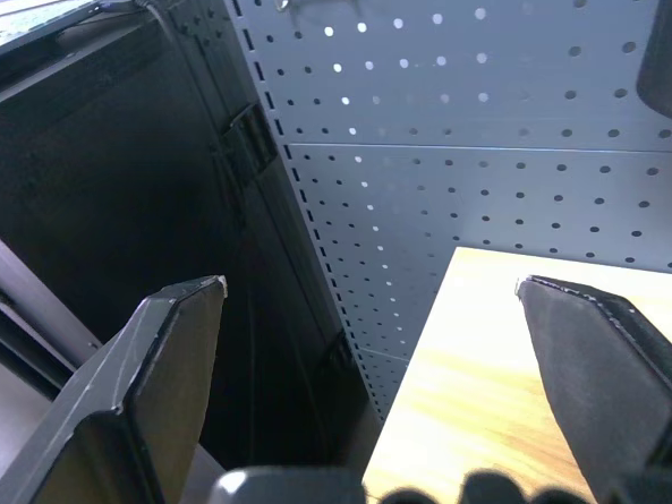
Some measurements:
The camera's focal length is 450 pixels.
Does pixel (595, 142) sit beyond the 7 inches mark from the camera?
yes

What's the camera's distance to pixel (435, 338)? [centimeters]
about 34.3 centimeters

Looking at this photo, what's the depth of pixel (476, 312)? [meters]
about 0.348 meters

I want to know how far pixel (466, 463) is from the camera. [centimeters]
about 27.6 centimeters

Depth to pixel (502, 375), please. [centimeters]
about 30.9 centimeters

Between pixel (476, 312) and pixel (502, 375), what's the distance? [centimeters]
about 5.6 centimeters

